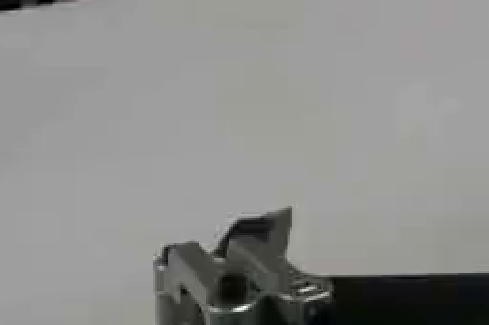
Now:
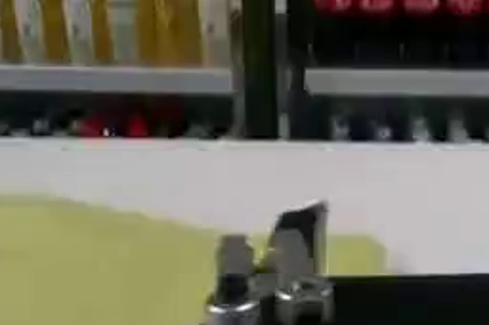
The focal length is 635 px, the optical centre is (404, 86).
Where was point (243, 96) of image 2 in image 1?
out of view
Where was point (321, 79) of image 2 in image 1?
out of view
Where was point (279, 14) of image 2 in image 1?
out of view
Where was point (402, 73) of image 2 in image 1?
out of view
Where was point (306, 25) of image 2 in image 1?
out of view
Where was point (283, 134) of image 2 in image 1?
out of view
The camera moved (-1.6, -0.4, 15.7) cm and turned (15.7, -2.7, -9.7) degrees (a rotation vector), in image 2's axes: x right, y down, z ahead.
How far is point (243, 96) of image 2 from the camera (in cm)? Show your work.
Same point in image 1: out of view, so can't triangulate
Depth by eye ≈ 93.2 cm
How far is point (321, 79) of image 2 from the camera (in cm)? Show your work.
Same point in image 1: out of view, so can't triangulate
Depth by eye ≈ 100.8 cm
